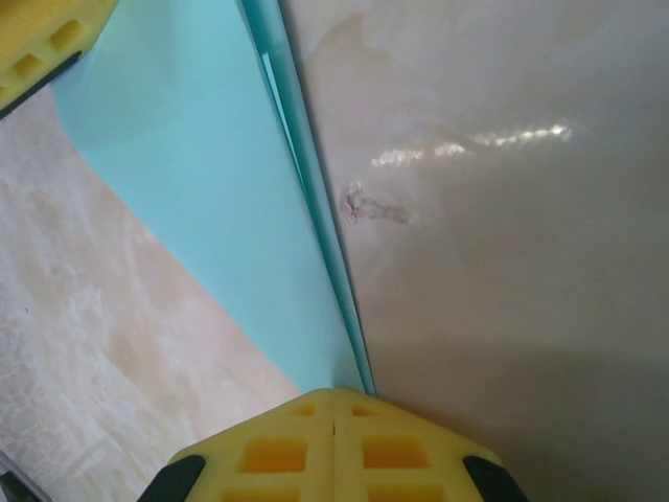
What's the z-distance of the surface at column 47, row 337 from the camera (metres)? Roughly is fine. 0.21 m
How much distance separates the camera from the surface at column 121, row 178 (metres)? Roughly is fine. 0.12 m
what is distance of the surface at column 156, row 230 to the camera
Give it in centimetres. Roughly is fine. 12 cm
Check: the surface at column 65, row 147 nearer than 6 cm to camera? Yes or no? No
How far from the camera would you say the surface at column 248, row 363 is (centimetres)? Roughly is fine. 11 cm
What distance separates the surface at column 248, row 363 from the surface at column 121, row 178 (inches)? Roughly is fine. 3 in
